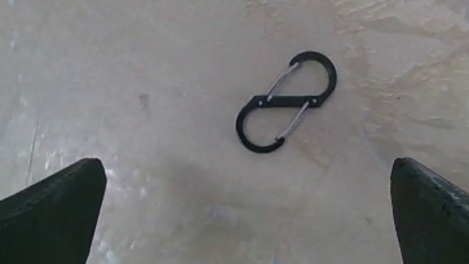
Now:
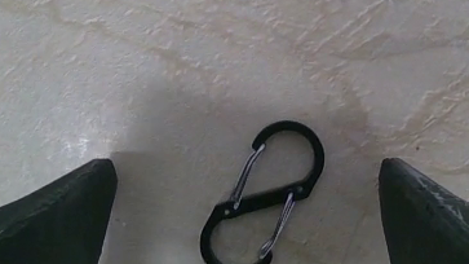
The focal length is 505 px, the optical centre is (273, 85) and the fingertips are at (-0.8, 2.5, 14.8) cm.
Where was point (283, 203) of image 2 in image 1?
[300, 107]
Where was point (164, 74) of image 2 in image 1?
[240, 2]
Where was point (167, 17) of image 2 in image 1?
out of view
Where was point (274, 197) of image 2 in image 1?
[295, 101]
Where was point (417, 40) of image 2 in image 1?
[414, 27]
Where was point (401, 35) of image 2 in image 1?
[404, 21]
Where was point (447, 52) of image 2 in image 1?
[432, 40]
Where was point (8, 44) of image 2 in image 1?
out of view
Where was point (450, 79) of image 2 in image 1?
[430, 58]
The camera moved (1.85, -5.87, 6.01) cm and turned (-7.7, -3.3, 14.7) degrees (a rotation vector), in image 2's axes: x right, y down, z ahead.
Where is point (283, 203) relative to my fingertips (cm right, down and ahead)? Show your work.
In image 1: (300, 107)
Lens distortion: small
Without the rotation = (300, 107) rotated by (7.7, 3.3, -14.7) degrees = (325, 28)
Parallax in y = 28 - 203 = -175 px
Pixels from centre = 28 - 85 = -57 px
Depth = (focal length * move down - pixels from centre * move ahead) / parallax = (505 * (-5.87) - (-57) * 6.01) / (-175) = (-2964.35 - (-342.57)) / (-175) = -2621.78 / (-175) = 15.0 cm
Right of the camera = (x - centre x) * depth / focal length = (283 - 273) * 15.0 / 505 = 0.3 cm
Down from the camera = (y - centre y) * depth / focal length = (203 - 85) * 15.0 / 505 = 3.5 cm
Offset = (right, down, depth) - fingertips = (0.3, 3.5, 15.0) - (-0.8, 2.5, 14.8) = (1.1, 1.0, 0.2) cm
Would the fingertips close on that exact spot? yes
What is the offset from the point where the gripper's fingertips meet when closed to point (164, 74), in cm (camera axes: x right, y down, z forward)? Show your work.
In image 1: (240, 2)
Lens distortion: small
Without the rotation = (240, 2) rotated by (7.7, 3.3, -14.7) degrees = (239, -61)
Parallax in y = -61 - 74 = -135 px
Pixels from centre = -61 - 85 = -146 px
Depth = (focal length * move down - pixels from centre * move ahead) / parallax = (505 * (-5.87) - (-146) * 6.01) / (-135) = (-2964.35 - (-877.46)) / (-135) = -2086.89 / (-135) = 15.5 cm
Right of the camera = (x - centre x) * depth / focal length = (164 - 273) * 15.5 / 505 = -3.3 cm
Down from the camera = (y - centre y) * depth / focal length = (74 - 85) * 15.5 / 505 = -0.3 cm
Offset = (right, down, depth) - fingertips = (-3.3, -0.3, 15.5) - (-0.8, 2.5, 14.8) = (-2.5, -2.8, 0.7) cm
Would the fingertips close on that exact spot? no
